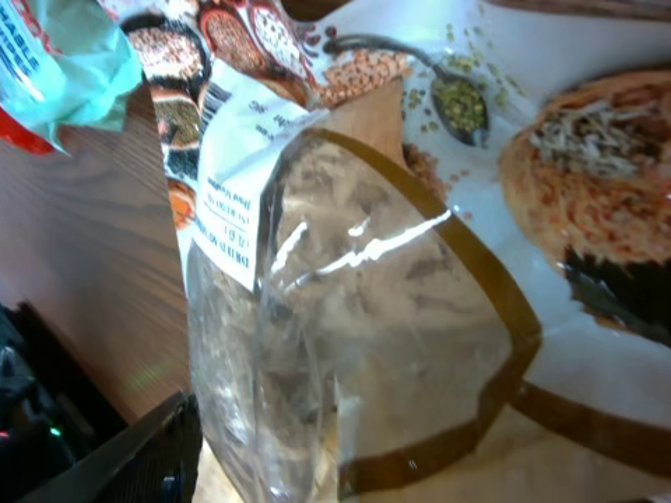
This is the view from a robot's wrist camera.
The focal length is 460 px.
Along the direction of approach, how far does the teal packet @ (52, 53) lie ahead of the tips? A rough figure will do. around 8 centimetres
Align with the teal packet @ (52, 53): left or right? left
